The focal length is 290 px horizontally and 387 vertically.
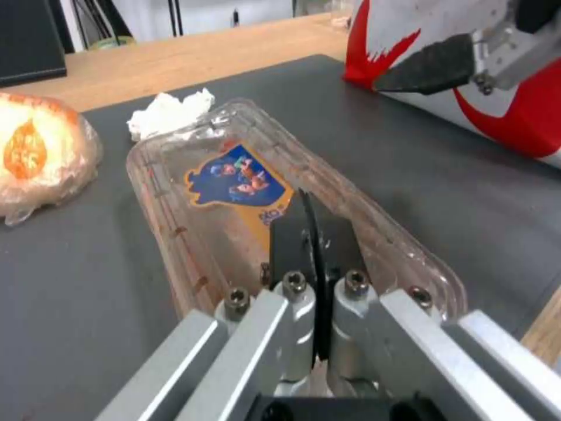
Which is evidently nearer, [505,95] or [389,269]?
[389,269]

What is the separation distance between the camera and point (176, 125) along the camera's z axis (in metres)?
0.269

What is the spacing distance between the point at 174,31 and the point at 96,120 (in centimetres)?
236.9

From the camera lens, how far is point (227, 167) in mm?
262

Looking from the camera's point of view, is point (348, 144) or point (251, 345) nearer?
point (251, 345)

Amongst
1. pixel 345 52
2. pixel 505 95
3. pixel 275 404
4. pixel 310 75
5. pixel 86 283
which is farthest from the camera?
pixel 345 52

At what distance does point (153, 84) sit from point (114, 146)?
152 mm

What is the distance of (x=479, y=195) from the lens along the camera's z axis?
22.4cm

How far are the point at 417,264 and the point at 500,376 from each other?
0.396 feet

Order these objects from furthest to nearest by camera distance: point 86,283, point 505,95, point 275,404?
point 505,95, point 86,283, point 275,404

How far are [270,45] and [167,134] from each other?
1.133 feet

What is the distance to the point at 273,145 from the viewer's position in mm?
290

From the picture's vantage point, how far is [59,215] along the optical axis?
21.3cm

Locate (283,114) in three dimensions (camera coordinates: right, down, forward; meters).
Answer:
(0.004, -0.084, 0.330)

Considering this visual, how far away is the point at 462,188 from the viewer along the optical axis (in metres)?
0.230

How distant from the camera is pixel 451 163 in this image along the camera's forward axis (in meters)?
0.257

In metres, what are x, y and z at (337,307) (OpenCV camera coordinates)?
(0.018, 0.023, 0.092)

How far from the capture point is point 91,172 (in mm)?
236

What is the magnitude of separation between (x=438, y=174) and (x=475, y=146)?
66 mm

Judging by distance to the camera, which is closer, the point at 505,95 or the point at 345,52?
the point at 505,95

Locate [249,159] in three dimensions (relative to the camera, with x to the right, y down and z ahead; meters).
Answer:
(-0.029, -0.037, 0.274)

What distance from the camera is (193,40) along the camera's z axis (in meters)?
0.571

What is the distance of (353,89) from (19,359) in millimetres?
385
